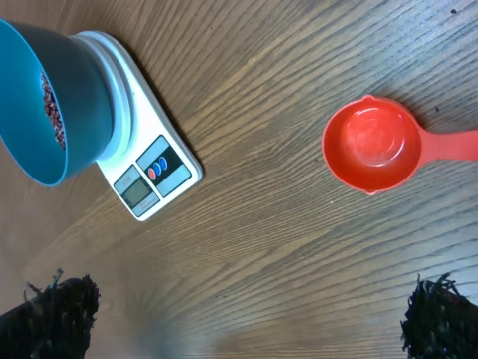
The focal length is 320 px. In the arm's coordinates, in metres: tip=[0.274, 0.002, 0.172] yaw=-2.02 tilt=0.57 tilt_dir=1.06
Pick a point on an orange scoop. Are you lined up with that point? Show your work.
Orange scoop: at (379, 145)
Where the gripper would land: (387, 149)
Offset right in the image ≈ -0.006 m
Offset up in the image ≈ 0.001 m
Image right, in the arm's axes = (cos(yaw), sin(yaw)) = (cos(-2.02), sin(-2.02)) = (-0.434, -0.901)
Image up, in the arm's axes = (-sin(yaw), cos(yaw)) = (0.901, -0.434)
Move = offset right × image right + offset up × image up = -0.006 × (-0.434, -0.901) + 0.001 × (0.901, -0.434) = (0.004, 0.005) m
New position = tip + move = (0.274, 0.002) + (0.004, 0.005) = (0.278, 0.007) m
Length of the move = √(0.004² + 0.005²) = 0.006 m
Lined up (within 0.02 m)? 0.006 < 0.02, so yes
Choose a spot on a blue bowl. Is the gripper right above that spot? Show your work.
Blue bowl: at (10, 70)
Where the gripper would land: (387, 149)
Offset right in the image ≈ -0.402 m
Offset up in the image ≈ 0.039 m
Image right, in the arm's axes = (cos(yaw), sin(yaw)) = (cos(-2.02), sin(-2.02)) = (-0.434, -0.901)
Image up, in the arm's axes = (-sin(yaw), cos(yaw)) = (0.901, -0.434)
Move = offset right × image right + offset up × image up = -0.402 × (-0.434, -0.901) + 0.039 × (0.901, -0.434) = (0.210, 0.345) m
New position = tip + move = (0.274, 0.002) + (0.210, 0.345) = (0.484, 0.347) m
Length of the move = √(0.210² + 0.345²) = 0.404 m
Lined up (within 0.02 m)? 0.404 ≥ 0.02, so no
